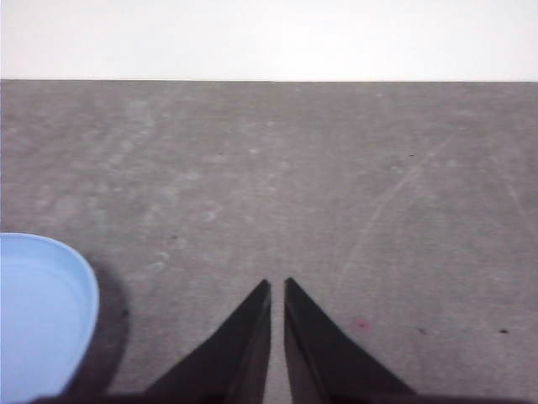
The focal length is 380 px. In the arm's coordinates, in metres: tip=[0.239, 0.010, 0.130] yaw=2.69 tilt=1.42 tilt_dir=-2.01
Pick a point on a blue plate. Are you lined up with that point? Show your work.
Blue plate: pixel (38, 316)
Going straight down, the gripper lands: below the picture
Error right in the picture ≈ -0.168 m
Error up in the picture ≈ 0.092 m
Picture right, in the arm's axes = (cos(yaw), sin(yaw)) = (cos(2.69), sin(2.69)) = (-0.900, 0.436)
Picture up, in the arm's axes = (-sin(yaw), cos(yaw)) = (-0.436, -0.900)
Move = error right * picture right + error up * picture up = -0.168 * (-0.900, 0.436) + 0.092 * (-0.436, -0.900) = (0.111, -0.156) m
New position = tip + move = (0.239, 0.010) + (0.111, -0.156) = (0.350, -0.146) m
Distance to move = sqrt(0.111^2 + (-0.156)^2) = 0.191 m
Lined up (within 0.02 m)? 0.191 >= 0.02, so no
